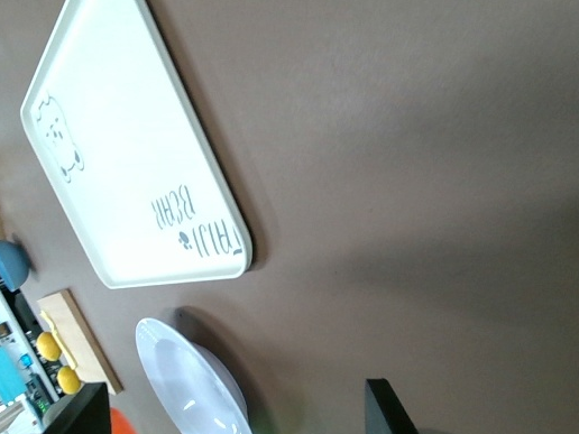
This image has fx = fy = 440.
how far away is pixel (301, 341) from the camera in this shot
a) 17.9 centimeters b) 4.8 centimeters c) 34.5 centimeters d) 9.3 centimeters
c) 34.5 centimeters

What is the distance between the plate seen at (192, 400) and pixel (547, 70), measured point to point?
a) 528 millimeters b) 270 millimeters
a) 528 millimeters

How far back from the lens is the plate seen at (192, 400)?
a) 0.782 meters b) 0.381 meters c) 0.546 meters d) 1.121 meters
c) 0.546 meters

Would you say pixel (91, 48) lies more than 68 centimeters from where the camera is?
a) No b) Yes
a) No

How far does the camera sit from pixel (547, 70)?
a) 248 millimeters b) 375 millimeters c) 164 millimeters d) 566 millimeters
c) 164 millimeters

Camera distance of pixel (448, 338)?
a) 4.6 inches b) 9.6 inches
b) 9.6 inches

